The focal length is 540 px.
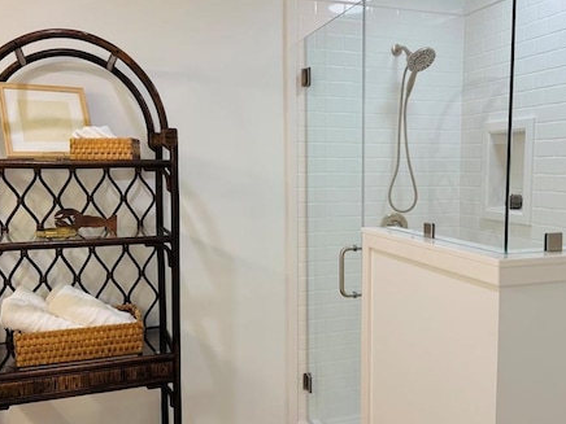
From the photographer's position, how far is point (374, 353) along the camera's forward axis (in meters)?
1.75

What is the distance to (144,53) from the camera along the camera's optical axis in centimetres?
231

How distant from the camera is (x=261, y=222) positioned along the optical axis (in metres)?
2.51

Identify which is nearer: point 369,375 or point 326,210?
point 369,375

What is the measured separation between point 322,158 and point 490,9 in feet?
3.42

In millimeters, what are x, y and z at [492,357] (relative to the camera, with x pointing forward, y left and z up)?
(1171, -465, -323)

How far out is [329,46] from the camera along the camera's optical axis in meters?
2.38

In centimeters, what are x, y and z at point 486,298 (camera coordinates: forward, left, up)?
(118, -45, -19)

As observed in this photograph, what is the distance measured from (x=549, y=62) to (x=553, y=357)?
3.39 ft

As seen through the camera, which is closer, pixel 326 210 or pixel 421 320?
pixel 421 320

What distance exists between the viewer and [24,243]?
1.89 metres

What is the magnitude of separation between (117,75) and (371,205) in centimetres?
114

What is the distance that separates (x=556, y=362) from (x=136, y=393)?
1800mm

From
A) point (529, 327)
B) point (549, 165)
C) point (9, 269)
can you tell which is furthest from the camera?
point (9, 269)

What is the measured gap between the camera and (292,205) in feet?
8.34

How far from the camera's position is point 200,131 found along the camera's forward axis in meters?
2.40

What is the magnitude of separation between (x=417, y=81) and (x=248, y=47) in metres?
0.84

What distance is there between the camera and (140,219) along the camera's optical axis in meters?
2.33

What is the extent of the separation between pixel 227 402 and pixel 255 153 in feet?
3.79

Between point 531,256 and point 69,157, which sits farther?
point 69,157

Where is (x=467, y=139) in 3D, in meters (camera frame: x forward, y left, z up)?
(1.70, -0.59, 0.23)

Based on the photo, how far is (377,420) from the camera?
175cm

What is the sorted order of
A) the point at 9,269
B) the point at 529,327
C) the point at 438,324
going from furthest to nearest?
the point at 9,269 → the point at 438,324 → the point at 529,327
